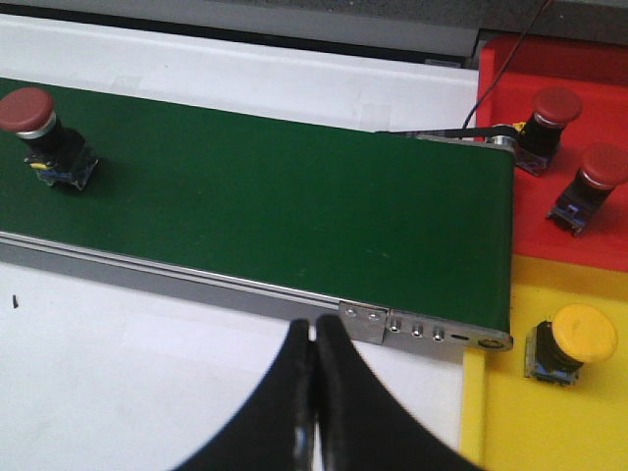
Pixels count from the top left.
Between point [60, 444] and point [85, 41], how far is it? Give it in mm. 446
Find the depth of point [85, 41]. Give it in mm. 578
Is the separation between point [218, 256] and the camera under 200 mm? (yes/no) no
